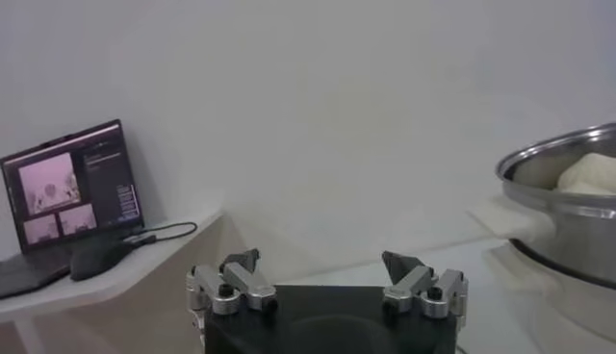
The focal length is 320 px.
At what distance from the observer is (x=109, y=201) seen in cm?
72.7

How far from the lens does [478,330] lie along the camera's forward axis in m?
0.425

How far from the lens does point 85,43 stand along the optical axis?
70.6 cm

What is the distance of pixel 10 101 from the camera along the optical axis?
0.757m

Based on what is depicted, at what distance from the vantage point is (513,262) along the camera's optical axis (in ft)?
1.081

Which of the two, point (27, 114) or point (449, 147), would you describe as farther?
point (27, 114)

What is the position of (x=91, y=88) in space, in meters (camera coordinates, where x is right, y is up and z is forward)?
(-0.501, 0.208, 0.721)

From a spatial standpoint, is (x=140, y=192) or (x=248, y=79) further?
(x=140, y=192)

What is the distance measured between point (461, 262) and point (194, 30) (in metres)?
0.713

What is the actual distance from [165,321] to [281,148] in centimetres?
54.3

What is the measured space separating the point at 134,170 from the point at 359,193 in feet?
1.717

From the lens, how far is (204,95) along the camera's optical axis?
0.688 m

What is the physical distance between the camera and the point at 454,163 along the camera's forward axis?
64.0cm

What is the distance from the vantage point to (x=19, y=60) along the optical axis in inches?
28.96

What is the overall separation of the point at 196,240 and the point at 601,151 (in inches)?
29.27

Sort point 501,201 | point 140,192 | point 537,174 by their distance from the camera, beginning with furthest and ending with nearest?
point 140,192
point 537,174
point 501,201

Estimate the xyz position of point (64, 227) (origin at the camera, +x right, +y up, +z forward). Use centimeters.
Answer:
(-58.9, -11.8, 75.5)

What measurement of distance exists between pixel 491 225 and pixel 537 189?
49 mm

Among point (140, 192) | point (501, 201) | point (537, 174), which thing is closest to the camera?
point (501, 201)

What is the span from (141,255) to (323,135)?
1.328 feet

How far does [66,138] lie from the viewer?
733 millimetres

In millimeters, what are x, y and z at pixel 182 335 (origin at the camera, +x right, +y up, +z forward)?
(-326, -401, 804)

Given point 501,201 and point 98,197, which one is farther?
point 98,197
